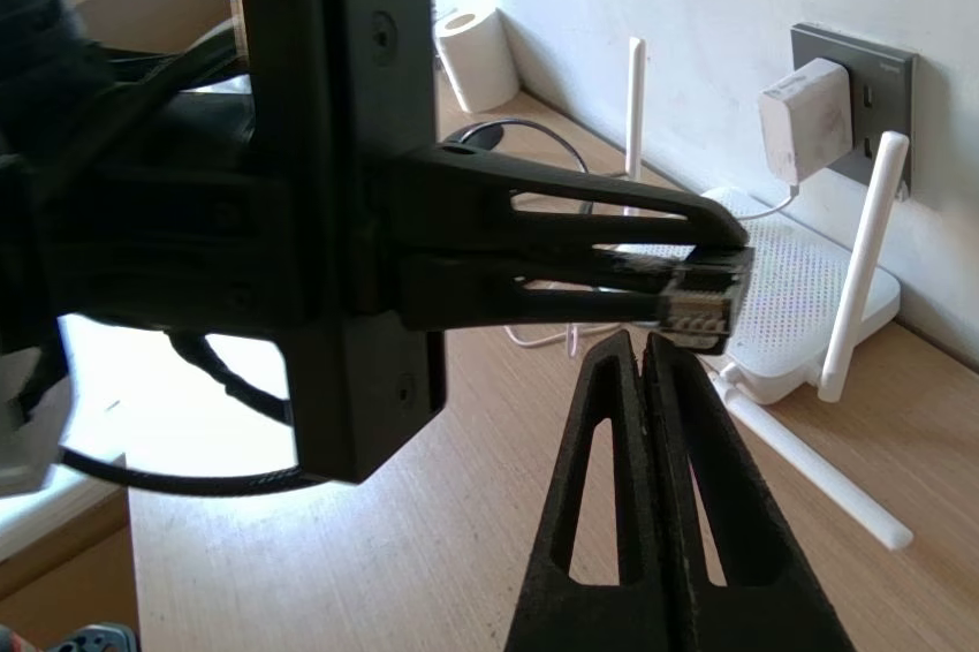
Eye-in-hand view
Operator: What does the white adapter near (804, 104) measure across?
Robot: Approximately 53 mm.
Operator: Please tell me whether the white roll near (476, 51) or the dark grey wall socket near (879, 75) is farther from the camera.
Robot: The white roll.
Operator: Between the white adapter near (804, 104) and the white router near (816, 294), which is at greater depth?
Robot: The white router.
